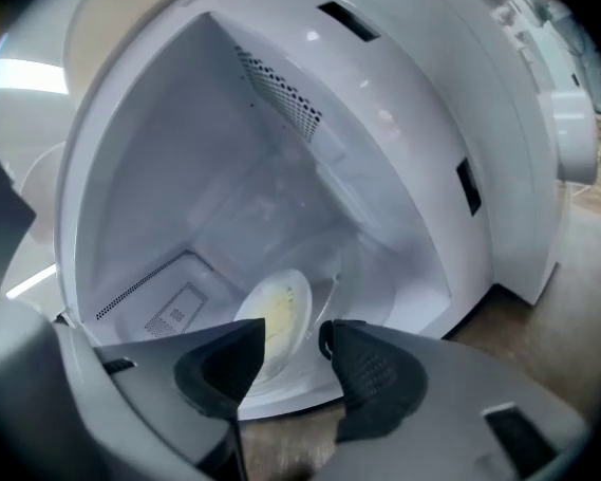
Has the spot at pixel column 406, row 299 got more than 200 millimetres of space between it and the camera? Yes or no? No
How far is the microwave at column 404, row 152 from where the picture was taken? 42 millimetres
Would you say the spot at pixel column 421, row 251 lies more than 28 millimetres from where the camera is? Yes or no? Yes
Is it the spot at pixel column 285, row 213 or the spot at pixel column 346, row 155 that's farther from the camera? The spot at pixel column 285, row 213
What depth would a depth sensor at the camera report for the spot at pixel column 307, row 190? 291 millimetres
